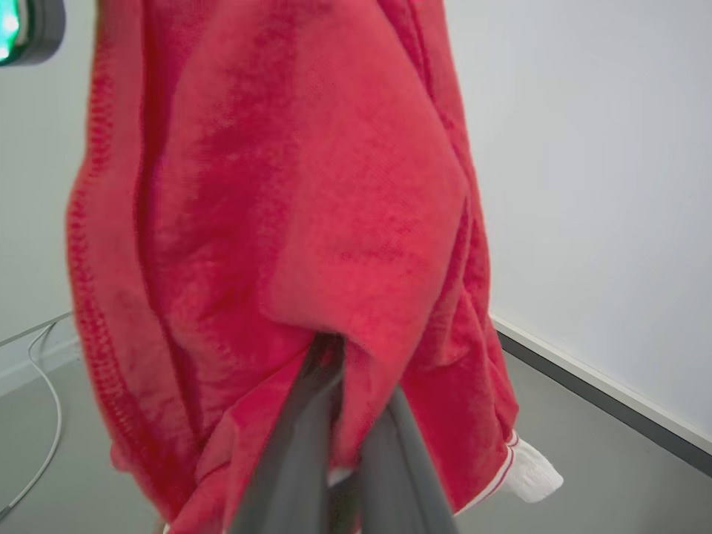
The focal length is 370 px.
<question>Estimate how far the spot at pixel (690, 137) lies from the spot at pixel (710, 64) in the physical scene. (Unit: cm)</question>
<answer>~8.1cm.</answer>
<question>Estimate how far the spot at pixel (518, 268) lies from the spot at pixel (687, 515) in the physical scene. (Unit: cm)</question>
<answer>~45.9cm.</answer>
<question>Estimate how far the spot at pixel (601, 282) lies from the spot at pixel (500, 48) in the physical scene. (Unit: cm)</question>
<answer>~41.1cm.</answer>
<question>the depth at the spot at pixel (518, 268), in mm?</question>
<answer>~714mm.</answer>
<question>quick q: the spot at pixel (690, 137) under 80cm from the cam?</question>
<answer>Yes.</answer>
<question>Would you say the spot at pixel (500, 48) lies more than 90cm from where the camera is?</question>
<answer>No.</answer>
